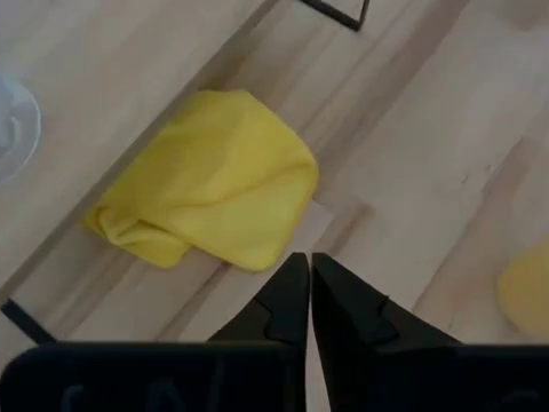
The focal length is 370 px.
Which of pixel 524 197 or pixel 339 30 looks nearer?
pixel 524 197

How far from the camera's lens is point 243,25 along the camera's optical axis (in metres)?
0.201

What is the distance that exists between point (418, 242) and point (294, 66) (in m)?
0.199

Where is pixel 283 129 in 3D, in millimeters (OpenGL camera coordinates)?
(8, 68, -332)

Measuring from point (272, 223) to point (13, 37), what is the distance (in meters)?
0.207

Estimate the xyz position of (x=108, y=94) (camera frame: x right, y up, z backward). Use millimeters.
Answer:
(-85, 57, -190)

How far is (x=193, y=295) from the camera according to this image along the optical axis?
0.304m

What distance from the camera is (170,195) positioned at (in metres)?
0.309

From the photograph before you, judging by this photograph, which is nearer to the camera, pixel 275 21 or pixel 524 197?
pixel 524 197

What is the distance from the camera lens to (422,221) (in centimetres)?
31.2

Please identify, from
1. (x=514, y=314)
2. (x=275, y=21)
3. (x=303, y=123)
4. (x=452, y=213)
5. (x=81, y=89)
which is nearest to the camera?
(x=81, y=89)

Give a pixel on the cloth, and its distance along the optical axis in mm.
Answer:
[214,191], 314 mm

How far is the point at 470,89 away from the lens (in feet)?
1.126

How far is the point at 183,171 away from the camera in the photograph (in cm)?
31.0

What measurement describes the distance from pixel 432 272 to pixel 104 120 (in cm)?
26.2

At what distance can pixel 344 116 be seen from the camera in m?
0.342

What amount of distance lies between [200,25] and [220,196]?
0.480ft

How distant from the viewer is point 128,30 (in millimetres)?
200
